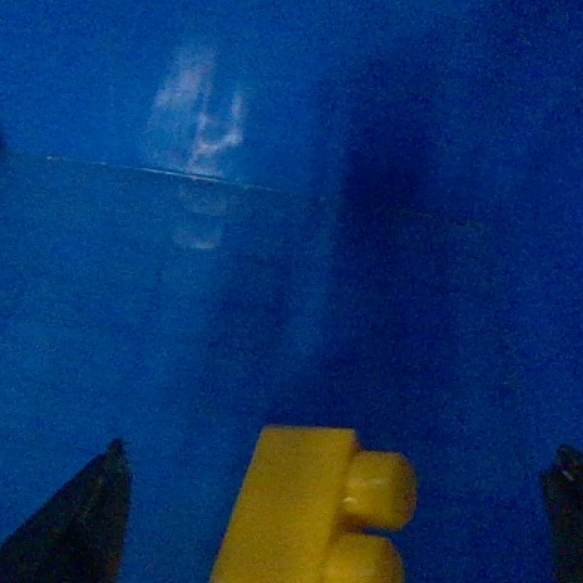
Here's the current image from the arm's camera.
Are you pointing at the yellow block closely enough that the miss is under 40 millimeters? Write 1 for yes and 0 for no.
0
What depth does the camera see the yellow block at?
188 millimeters.
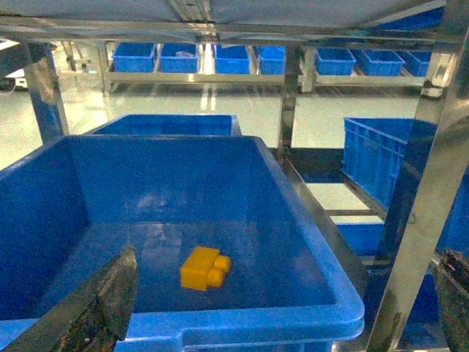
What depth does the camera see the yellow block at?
507 millimeters.
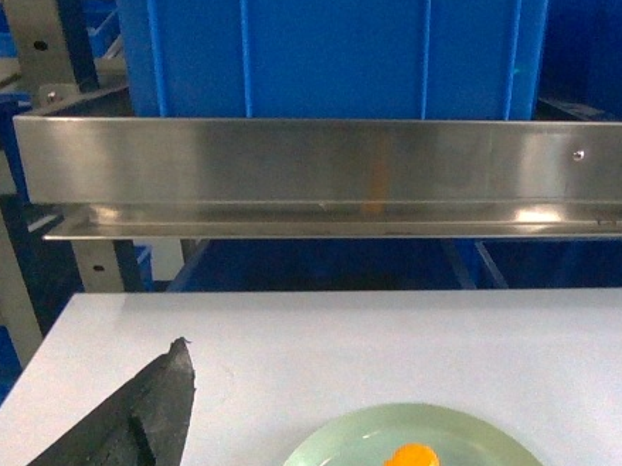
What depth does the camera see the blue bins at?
411 millimeters.
